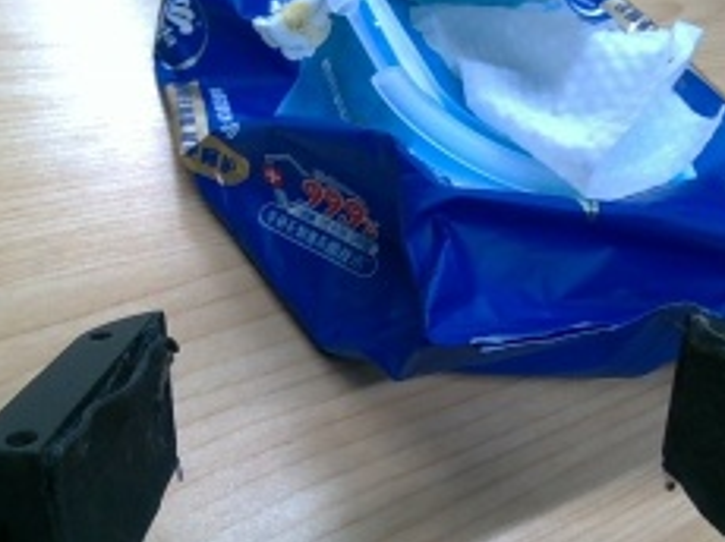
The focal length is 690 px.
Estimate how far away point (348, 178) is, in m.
0.133
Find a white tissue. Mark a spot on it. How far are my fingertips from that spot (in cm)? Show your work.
Where the fingertips would meet: pixel (412, 355), depth ≈ 11.2 cm
White tissue: pixel (568, 80), depth ≈ 15.0 cm
Ahead = object depth - fingertip depth = 15.0 - 11.2 = 3.8 cm
Right of the fingertips ≈ 3.8 cm
Down from the fingertips ≈ -6.0 cm
Distance = √(ahead² + right² + down²) = √(3.8² + 3.8² + (-6.0)²) = 8.1 cm
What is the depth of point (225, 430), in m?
0.137
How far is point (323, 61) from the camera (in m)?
0.178
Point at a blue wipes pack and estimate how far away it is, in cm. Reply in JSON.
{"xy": [609, 196], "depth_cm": 12.9}
